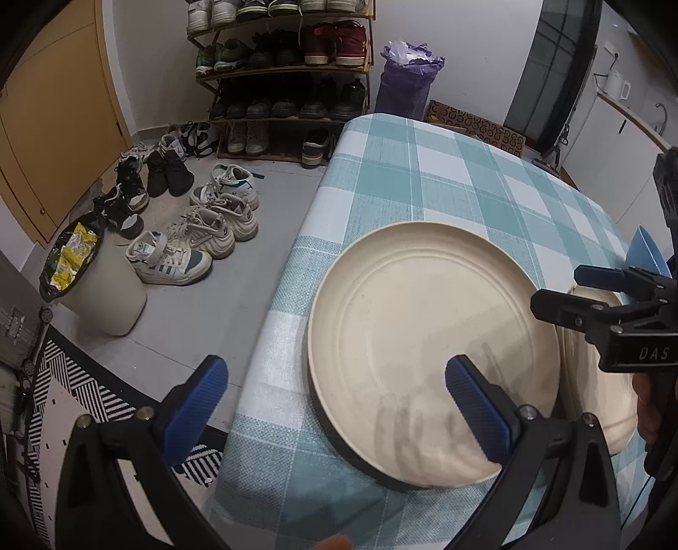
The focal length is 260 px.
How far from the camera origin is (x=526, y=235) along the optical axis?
0.256m

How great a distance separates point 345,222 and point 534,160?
2.062 metres

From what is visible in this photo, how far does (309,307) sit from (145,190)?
1.153 m

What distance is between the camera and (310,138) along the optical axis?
3.088 feet

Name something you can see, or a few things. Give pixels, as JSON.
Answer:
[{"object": "blue bowl", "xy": [646, 254]}]

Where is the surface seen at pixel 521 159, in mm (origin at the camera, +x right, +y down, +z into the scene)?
(371, -243, 381)

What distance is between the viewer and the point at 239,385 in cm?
56.0

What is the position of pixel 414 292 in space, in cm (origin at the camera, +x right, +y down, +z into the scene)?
(5.9, 0.9, 19.2)

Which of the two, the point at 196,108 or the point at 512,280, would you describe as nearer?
the point at 512,280

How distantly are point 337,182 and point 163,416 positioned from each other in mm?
260

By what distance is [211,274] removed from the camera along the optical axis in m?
0.710

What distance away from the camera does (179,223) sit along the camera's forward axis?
719mm

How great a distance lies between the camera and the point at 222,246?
0.695 meters

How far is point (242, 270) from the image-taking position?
2.380 ft

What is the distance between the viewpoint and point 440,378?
6.36 inches

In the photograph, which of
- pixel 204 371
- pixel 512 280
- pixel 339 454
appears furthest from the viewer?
pixel 512 280

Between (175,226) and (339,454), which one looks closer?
(339,454)

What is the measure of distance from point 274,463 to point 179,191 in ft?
3.530
